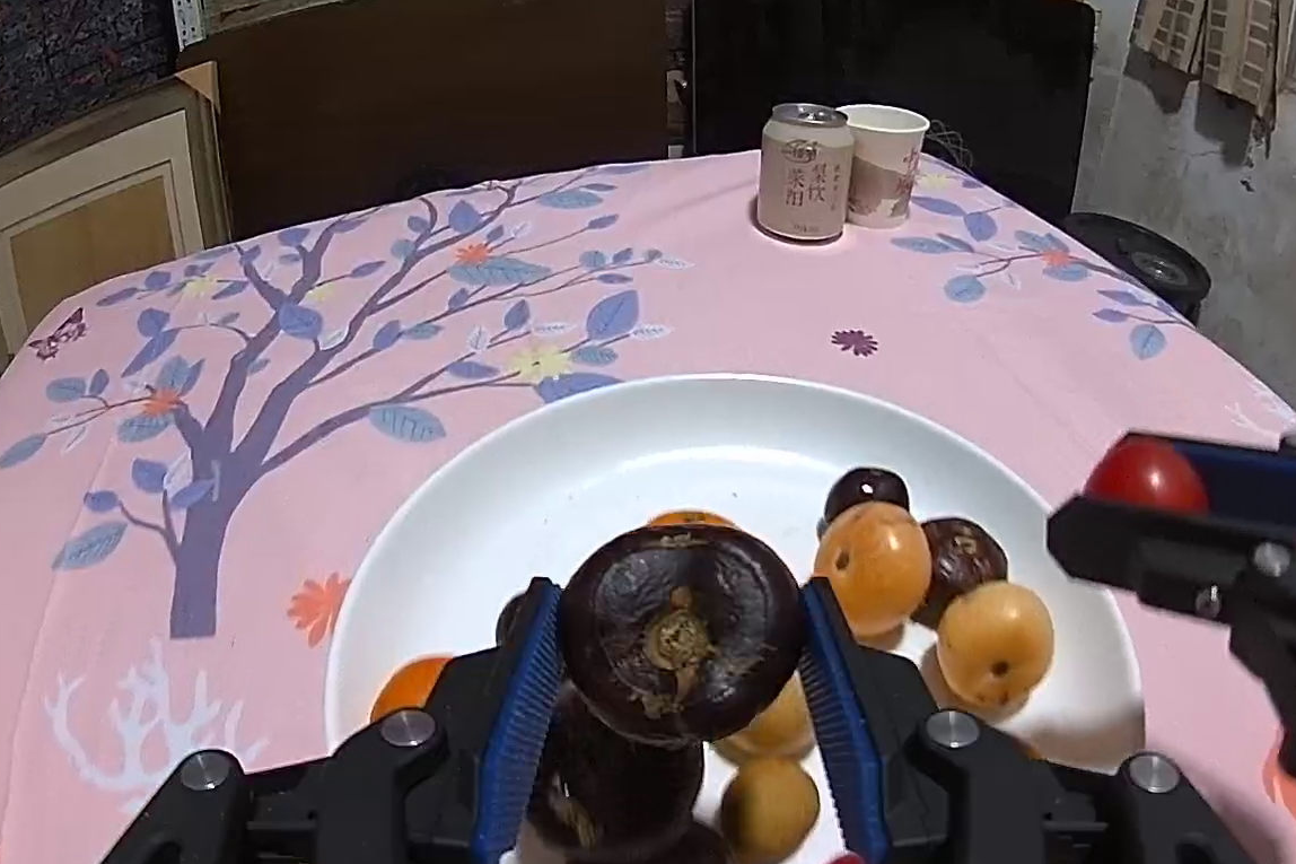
The width across the dark round fruit at (684, 628) works out to 39 mm.
The real-world distance between the dark round fruit at (684, 628) and the dark wrinkled fruit at (966, 557) is approximately 156 mm.
Looking through the camera, the dark round fruit at (684, 628) is about 106 mm away.
